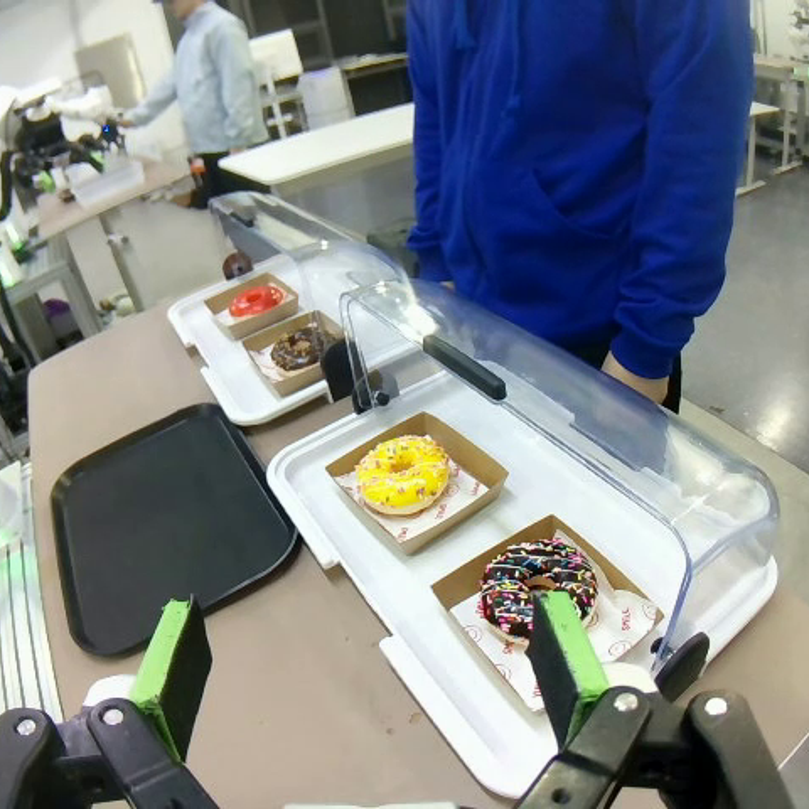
If this image had been mistakenly mirrored left-to-right, on which side of the yellow donut at pixel 403,472 would the sprinkled chocolate donut at pixel 553,565 appear, right or left? left
Which direction, right or left from the camera's perspective, does the sprinkled chocolate donut at pixel 553,565 travel if someone pushes it directly toward the yellow donut at pixel 403,472? left
